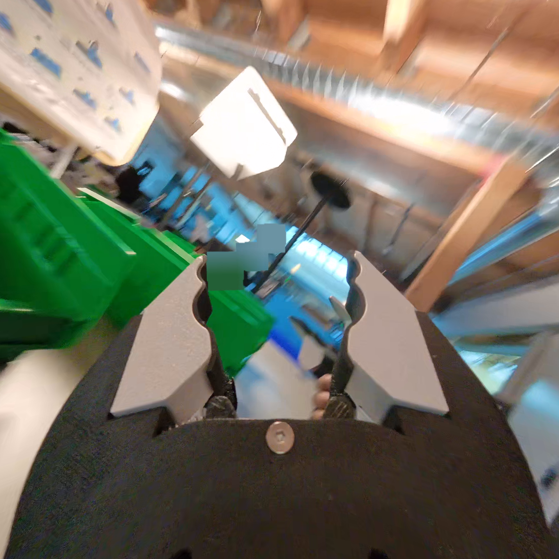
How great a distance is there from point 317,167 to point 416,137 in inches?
86.70

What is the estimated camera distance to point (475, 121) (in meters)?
1.552

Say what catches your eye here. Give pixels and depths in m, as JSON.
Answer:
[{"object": "lamp", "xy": [242, 124], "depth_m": 0.695}]

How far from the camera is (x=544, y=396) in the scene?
2098mm

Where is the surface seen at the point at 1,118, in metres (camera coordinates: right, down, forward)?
(-1.426, -0.824, 1.204)

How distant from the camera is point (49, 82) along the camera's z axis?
1.448 ft

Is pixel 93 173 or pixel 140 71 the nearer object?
pixel 140 71

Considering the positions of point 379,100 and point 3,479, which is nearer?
point 3,479

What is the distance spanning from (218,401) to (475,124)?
2.254 metres

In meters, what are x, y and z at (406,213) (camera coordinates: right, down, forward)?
(2.165, -1.131, 4.004)

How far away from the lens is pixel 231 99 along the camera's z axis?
0.619m

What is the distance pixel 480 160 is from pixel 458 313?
3.830 metres

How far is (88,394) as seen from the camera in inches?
2.46

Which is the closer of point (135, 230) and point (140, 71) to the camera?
point (135, 230)

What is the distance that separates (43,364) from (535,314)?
4001 mm

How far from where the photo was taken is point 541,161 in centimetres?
145.2

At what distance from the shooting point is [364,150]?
8.321 ft

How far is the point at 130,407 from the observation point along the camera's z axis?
6.0cm
